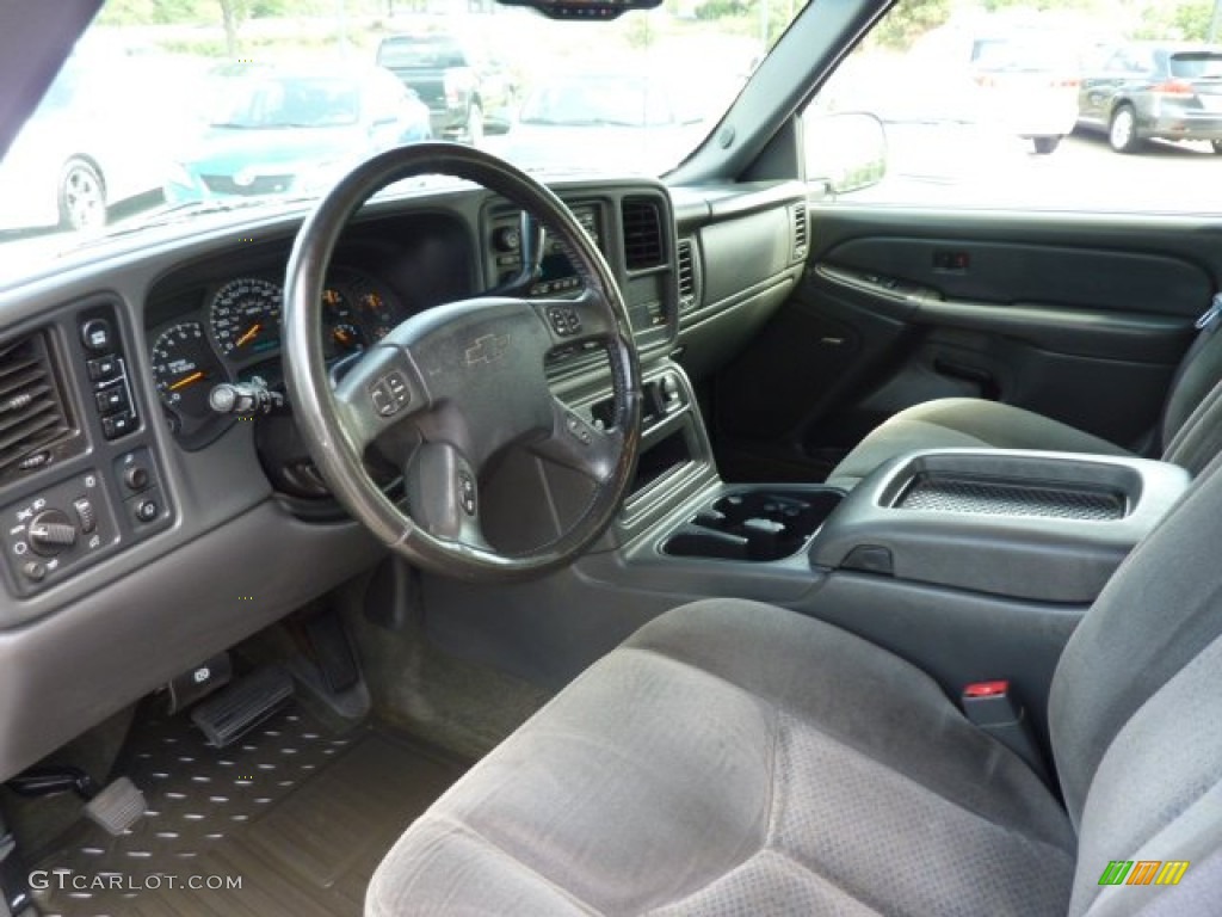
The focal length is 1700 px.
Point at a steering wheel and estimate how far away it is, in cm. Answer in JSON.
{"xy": [460, 382], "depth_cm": 151.1}
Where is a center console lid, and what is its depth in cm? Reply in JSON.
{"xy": [1001, 518], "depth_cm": 165.3}
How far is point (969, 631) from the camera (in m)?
1.61
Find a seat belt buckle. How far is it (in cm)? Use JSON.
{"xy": [1004, 720], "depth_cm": 151.9}
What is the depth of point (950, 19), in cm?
248.8
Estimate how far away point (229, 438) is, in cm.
163.3
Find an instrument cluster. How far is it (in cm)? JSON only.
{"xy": [254, 342], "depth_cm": 165.4}
